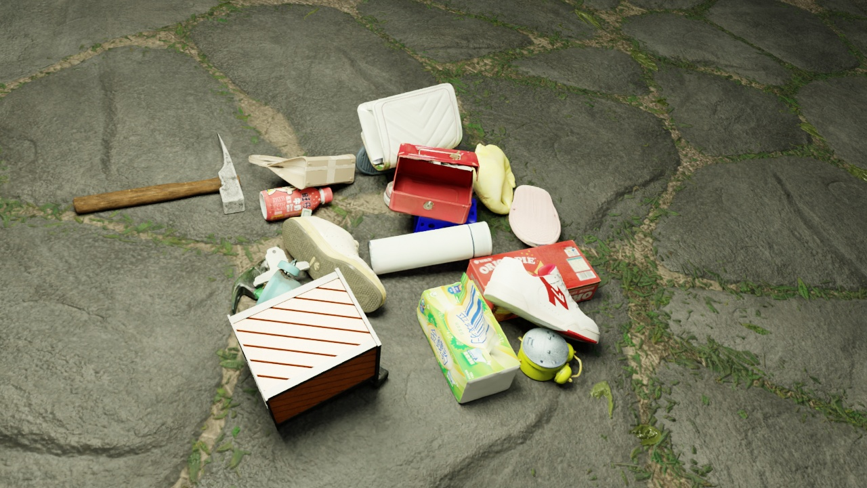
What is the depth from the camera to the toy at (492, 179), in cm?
135.0
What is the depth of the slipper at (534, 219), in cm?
132.2
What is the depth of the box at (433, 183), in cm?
119.3
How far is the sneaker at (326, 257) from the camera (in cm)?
114.1
